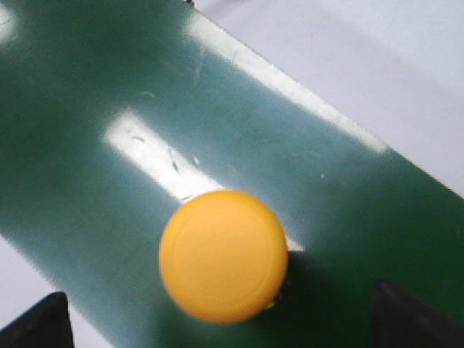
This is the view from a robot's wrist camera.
(1) Checking alignment with the green belt at (x=43, y=132): does the arm go left or right?
Solution: Left.
(2) Measure how far the yellow button at (x=224, y=254) is from the gripper's fingertips.
Solution: 1.8 cm.
